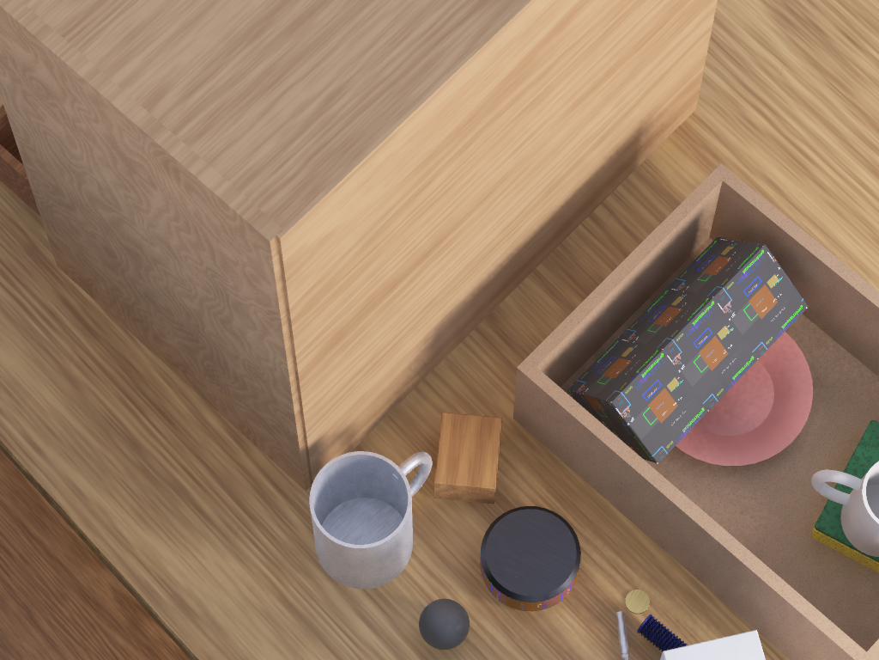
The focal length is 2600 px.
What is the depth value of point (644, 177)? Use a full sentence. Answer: In camera coordinates, point (644, 177) has a depth of 2.37 m.
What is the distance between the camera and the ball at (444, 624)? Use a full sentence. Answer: The distance from the camera to the ball at (444, 624) comes out to 2.16 m.
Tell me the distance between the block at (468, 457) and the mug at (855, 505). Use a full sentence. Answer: The actual distance between the block at (468, 457) and the mug at (855, 505) is close to 0.33 m.
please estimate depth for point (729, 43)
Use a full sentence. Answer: The depth of point (729, 43) is 2.42 m.
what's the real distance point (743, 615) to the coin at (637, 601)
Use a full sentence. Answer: The coin at (637, 601) lies at a distance from point (743, 615) of about 0.09 m.
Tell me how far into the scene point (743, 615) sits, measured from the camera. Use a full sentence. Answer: The distance from the camera to point (743, 615) is 2.20 m.
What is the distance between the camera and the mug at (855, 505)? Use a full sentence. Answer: The estimated depth of the mug at (855, 505) from the camera is 2.15 m.
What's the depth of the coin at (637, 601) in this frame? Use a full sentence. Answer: Looking through the camera, the coin at (637, 601) is about 2.21 m away.
